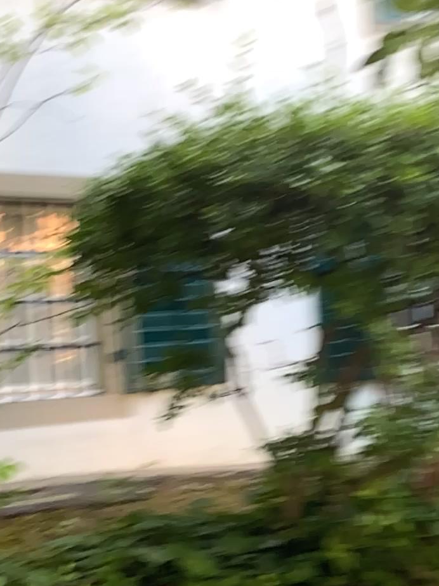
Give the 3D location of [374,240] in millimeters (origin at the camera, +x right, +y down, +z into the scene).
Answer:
(394, -131, 2566)

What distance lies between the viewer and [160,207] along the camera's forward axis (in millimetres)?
2808

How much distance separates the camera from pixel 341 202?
100 inches

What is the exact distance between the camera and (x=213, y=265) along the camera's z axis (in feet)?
9.34

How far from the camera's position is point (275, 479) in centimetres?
313

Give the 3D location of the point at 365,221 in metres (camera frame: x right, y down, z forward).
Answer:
(0.37, -0.18, 2.54)

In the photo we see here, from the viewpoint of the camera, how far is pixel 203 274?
9.50ft

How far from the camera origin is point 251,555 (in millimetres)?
3225

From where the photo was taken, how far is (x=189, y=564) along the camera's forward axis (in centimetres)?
312

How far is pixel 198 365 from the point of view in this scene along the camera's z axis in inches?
137

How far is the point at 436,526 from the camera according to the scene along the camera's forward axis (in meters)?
2.78
